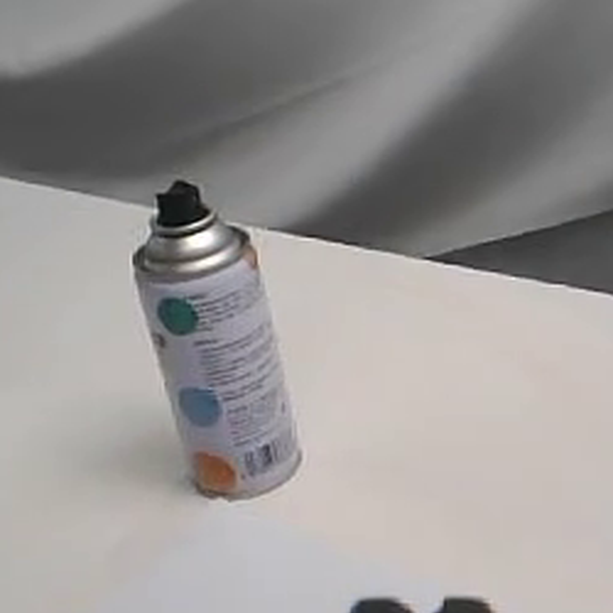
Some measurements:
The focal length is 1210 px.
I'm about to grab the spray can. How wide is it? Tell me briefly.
roughly 2.2 in
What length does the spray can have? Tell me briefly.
Around 6.3 in long.
